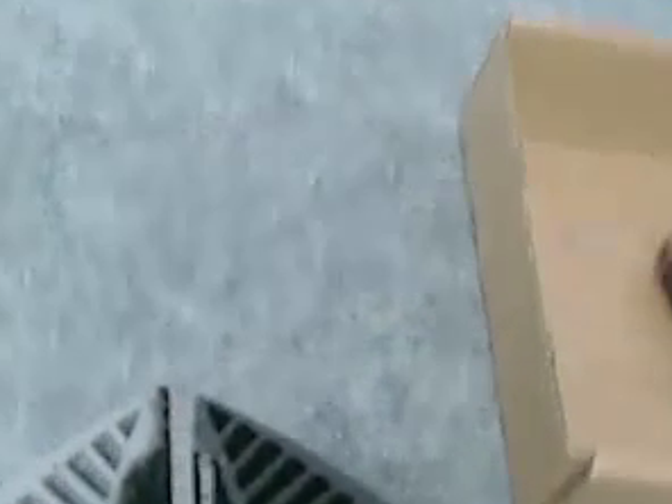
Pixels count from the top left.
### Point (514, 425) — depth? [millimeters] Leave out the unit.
254

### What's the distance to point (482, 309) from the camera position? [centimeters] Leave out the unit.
29.1

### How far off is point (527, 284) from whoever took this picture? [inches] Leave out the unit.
10.1

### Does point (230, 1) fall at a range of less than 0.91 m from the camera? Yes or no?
yes

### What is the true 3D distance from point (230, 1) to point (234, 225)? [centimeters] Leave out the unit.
10.9

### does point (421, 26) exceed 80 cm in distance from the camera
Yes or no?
no

